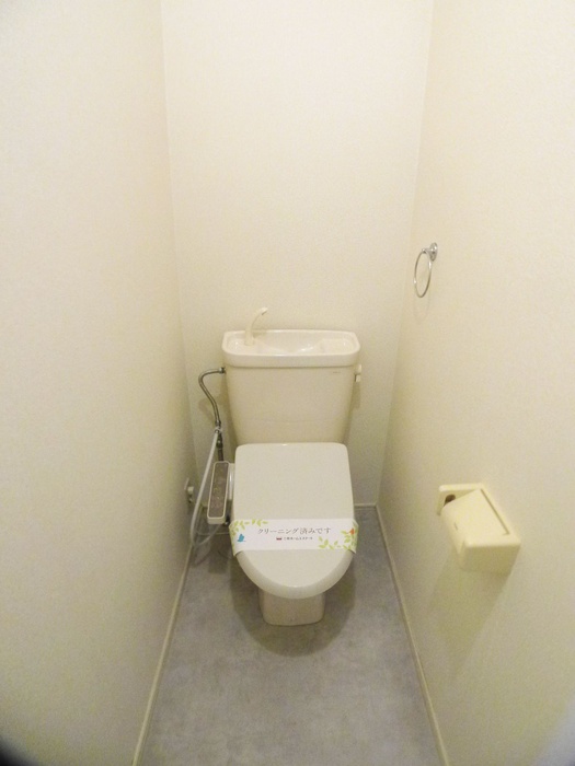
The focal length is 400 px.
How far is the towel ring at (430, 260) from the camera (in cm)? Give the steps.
Endpoints: (432, 242), (418, 298)
Physical size ≈ 16.4 cm
Size in the image = √((432 - 418)² + (298 - 242)²) = 58 px
Distance = focal length × physical size / size in the image = 400 × 16.4 / 58 = 113.1 cm
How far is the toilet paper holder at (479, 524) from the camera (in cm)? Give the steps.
Endpoints: (462, 484), (502, 575)
Physical size ≈ 19.4 cm
Size in the image = √((502 - 462)² + (575 - 484)²) = 99 px
Distance = focal length × physical size / size in the image = 400 × 19.4 / 99 = 78.4 cm
